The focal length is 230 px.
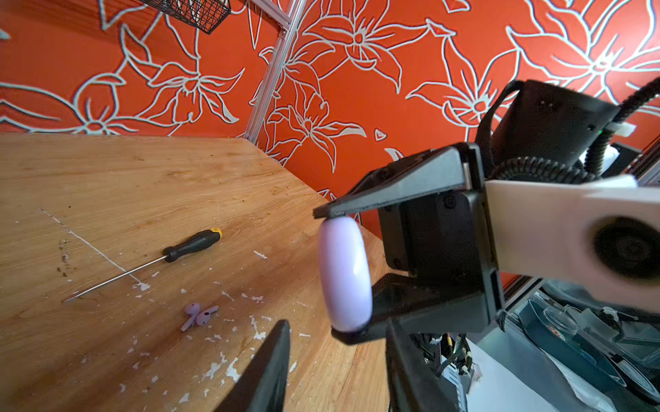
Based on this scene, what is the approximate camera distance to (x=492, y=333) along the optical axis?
62.4 cm

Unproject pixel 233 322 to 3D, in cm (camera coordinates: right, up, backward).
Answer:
(-13.8, -15.7, -31.3)

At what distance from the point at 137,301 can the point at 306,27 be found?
32.86 inches

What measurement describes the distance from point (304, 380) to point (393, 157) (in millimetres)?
615

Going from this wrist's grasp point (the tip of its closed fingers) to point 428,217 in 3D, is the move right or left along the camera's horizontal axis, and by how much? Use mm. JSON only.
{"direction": "right", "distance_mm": 61}

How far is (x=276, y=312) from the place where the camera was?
35.6 centimetres

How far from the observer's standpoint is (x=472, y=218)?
0.126 m

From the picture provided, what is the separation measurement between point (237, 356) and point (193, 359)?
0.047m

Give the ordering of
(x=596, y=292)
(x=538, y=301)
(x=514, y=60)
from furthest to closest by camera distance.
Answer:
(x=538, y=301)
(x=514, y=60)
(x=596, y=292)

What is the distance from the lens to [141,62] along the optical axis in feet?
1.654

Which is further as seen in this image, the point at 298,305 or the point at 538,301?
the point at 538,301

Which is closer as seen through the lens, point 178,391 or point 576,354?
point 178,391

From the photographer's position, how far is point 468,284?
13.2 cm

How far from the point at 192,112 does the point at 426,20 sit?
71.1 centimetres

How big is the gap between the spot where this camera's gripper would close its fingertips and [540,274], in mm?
108

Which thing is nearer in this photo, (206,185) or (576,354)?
(206,185)

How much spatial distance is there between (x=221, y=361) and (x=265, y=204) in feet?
1.145

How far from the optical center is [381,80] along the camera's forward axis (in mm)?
723

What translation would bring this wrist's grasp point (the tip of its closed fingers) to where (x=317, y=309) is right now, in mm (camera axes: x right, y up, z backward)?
(-30, -129, -305)

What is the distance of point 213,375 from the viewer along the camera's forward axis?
0.257 m

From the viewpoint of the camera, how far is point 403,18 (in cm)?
66.9

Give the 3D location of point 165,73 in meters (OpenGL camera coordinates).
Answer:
(-0.412, 0.282, -0.557)

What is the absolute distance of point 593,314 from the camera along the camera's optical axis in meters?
0.975

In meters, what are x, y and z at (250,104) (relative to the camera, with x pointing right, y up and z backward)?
(-0.314, 0.322, -0.847)

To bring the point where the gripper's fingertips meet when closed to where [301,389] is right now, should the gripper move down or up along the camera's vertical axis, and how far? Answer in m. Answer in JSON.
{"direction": "down", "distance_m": 0.172}

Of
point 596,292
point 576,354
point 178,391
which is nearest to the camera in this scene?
point 596,292

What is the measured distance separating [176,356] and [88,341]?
0.080 metres
